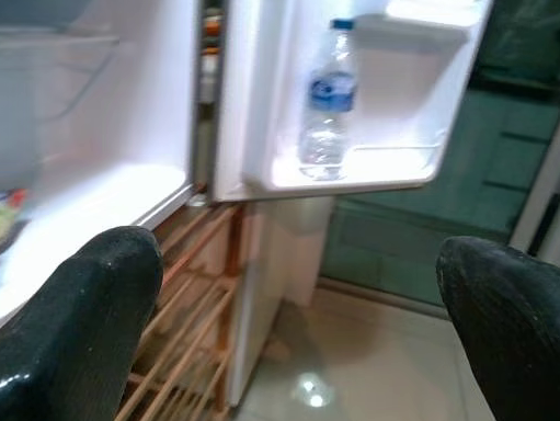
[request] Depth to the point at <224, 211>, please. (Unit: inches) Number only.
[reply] 26.6
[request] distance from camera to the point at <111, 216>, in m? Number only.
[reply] 0.538
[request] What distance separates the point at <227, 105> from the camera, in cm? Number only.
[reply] 59.7
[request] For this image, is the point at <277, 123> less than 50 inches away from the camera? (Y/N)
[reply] Y
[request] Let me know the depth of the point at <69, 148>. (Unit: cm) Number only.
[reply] 65.4
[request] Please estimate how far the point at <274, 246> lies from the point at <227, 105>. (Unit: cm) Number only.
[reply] 45.0
